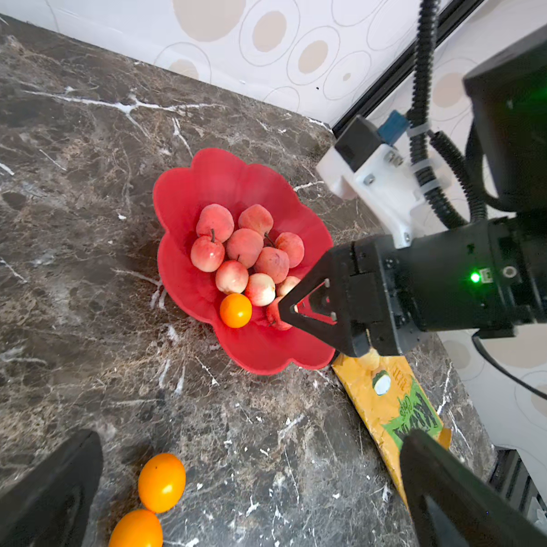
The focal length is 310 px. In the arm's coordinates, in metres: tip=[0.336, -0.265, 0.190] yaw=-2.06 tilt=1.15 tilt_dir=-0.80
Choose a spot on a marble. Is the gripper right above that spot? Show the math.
Marble: at (3, 331)
Where the gripper would land: (110, 471)
Gap right in the image ≈ -0.092 m
Gap up in the image ≈ 0.078 m
Image right, in the arm's axes = (cos(yaw), sin(yaw)) = (cos(-2.06), sin(-2.06)) = (-0.470, -0.883)
Image up, in the arm's axes = (-sin(yaw), cos(yaw)) = (0.883, -0.470)
Move = gap right × image right + gap up × image up = -0.092 × (-0.470, -0.883) + 0.078 × (0.883, -0.470) = (0.112, 0.045) m
Goal = tip + move = (0.336, -0.265) + (0.112, 0.045) = (0.448, -0.220) m
Length of the move = √(0.112² + 0.045²) = 0.121 m
Lined up (within 0.02 m)? 0.121 ≥ 0.02, so no
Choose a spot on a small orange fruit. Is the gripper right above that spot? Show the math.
Small orange fruit: at (161, 479)
Where the gripper would land: (110, 471)
Gap right in the image ≈ 0.029 m
Gap up in the image ≈ -0.005 m
Image right, in the arm's axes = (cos(yaw), sin(yaw)) = (cos(-2.06), sin(-2.06)) = (-0.470, -0.883)
Image up, in the arm's axes = (-sin(yaw), cos(yaw)) = (0.883, -0.470)
Move = gap right × image right + gap up × image up = 0.029 × (-0.470, -0.883) + (-0.005) × (0.883, -0.470) = (-0.018, -0.023) m
Goal = tip + move = (0.336, -0.265) + (-0.018, -0.023) = (0.318, -0.288) m
Length of the move = √((-0.018)² + (-0.023)²) = 0.029 m
Lined up (within 0.02 m)? 0.029 ≥ 0.02, so no
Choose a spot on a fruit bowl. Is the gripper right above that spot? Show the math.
Fruit bowl: at (231, 183)
Where the gripper would land: (110, 471)
Gap right in the image ≈ 0.067 m
Gap up in the image ≈ 0.287 m
Image right, in the arm's axes = (cos(yaw), sin(yaw)) = (cos(-2.06), sin(-2.06)) = (-0.470, -0.883)
Image up, in the arm's axes = (-sin(yaw), cos(yaw)) = (0.883, -0.470)
Move = gap right × image right + gap up × image up = 0.067 × (-0.470, -0.883) + 0.287 × (0.883, -0.470) = (0.222, -0.194) m
Goal = tip + move = (0.336, -0.265) + (0.222, -0.194) = (0.558, -0.459) m
Length of the move = √(0.222² + (-0.194)²) = 0.295 m
Lined up (within 0.02 m)? 0.295 ≥ 0.02, so no
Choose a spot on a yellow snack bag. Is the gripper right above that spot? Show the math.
Yellow snack bag: at (383, 388)
Where the gripper would land: (110, 471)
Gap right in the image ≈ 0.311 m
Gap up in the image ≈ 0.091 m
Image right, in the arm's axes = (cos(yaw), sin(yaw)) = (cos(-2.06), sin(-2.06)) = (-0.470, -0.883)
Image up, in the arm's axes = (-sin(yaw), cos(yaw)) = (0.883, -0.470)
Move = gap right × image right + gap up × image up = 0.311 × (-0.470, -0.883) + 0.091 × (0.883, -0.470) = (-0.066, -0.317) m
Goal = tip + move = (0.336, -0.265) + (-0.066, -0.317) = (0.270, -0.582) m
Length of the move = √((-0.066)² + (-0.317)²) = 0.324 m
Lined up (within 0.02 m)? 0.324 ≥ 0.02, so no
